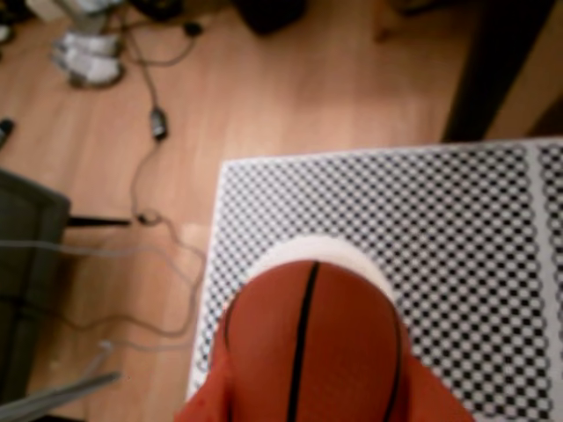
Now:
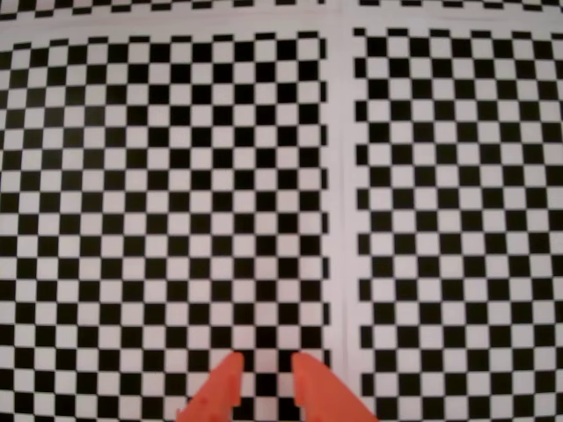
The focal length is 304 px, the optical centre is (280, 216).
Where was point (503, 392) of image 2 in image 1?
out of view
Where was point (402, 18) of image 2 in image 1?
out of view
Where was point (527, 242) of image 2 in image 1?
out of view
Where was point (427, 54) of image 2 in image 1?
out of view
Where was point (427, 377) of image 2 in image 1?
out of view
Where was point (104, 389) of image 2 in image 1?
out of view
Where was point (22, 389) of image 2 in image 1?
out of view
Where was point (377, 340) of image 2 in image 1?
out of view
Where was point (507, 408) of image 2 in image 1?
out of view
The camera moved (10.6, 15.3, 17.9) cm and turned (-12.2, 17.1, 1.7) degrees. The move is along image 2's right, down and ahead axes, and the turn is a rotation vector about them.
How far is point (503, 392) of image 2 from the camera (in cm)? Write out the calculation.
In image 1: out of view, so can't triangulate
Depth ≈ 9.6 cm
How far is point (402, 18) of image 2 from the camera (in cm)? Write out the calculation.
In image 1: out of view, so can't triangulate
Depth ≈ 10.1 cm
